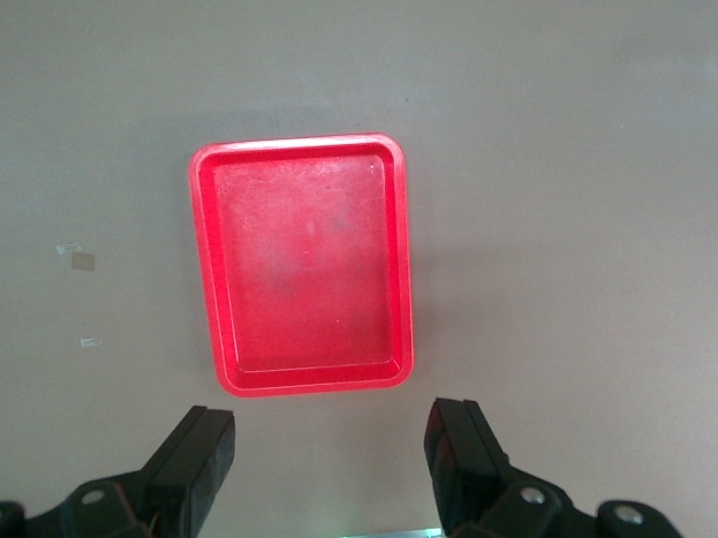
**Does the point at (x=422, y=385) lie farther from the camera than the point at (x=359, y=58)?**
yes

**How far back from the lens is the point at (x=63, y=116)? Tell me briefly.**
Approximately 55.6 centimetres.

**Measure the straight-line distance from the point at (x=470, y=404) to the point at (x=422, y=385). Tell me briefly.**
Around 41.6 centimetres.

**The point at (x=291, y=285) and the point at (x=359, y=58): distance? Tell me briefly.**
Just about 30.1 centimetres.

